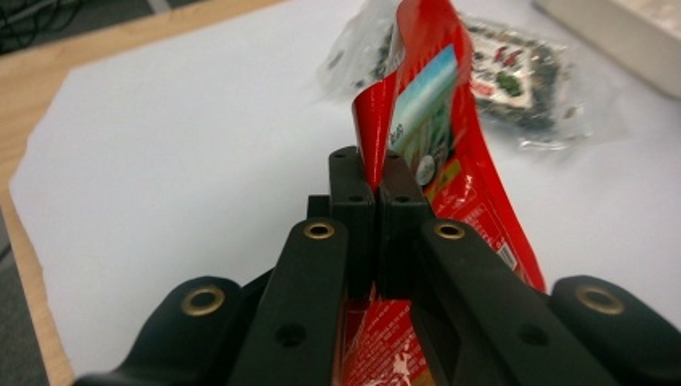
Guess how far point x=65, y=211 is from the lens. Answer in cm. 24.1 centimetres.
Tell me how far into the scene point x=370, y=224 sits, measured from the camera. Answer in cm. 8.6 centimetres.
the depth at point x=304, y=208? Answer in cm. 25.8 centimetres.
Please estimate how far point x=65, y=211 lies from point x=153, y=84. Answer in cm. 13.4 centimetres.
